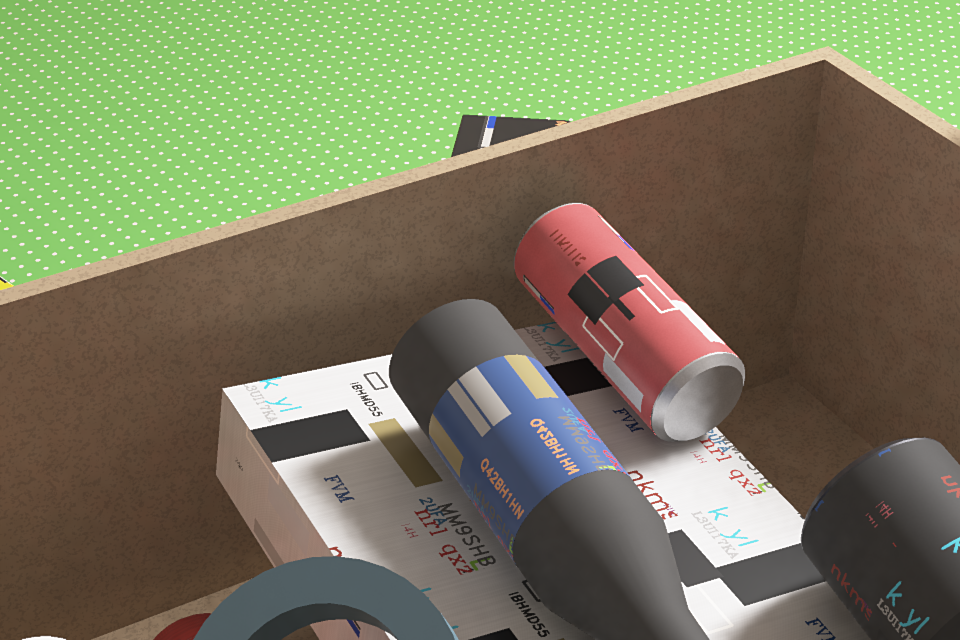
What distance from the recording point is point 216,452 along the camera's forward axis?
0.918 metres

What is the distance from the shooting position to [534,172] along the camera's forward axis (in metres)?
0.928

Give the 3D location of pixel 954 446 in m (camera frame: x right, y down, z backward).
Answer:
(0.259, 0.069, -0.992)

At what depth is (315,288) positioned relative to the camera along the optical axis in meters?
0.895

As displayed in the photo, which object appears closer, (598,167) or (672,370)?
(672,370)

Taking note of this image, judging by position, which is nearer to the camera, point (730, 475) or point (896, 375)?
point (730, 475)

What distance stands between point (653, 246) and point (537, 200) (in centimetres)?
9.2

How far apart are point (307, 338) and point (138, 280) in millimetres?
103

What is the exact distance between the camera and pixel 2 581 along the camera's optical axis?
2.925 ft

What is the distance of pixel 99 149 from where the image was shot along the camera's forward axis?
3.201 metres

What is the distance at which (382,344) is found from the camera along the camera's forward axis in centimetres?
93.6

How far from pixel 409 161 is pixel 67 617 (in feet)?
7.467

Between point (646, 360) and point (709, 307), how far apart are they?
0.214 metres

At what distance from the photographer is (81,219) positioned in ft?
9.894

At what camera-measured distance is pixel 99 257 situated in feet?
9.591

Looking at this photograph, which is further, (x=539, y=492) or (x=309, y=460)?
(x=309, y=460)

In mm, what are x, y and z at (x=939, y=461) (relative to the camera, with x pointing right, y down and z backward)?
(189, 58, -745)
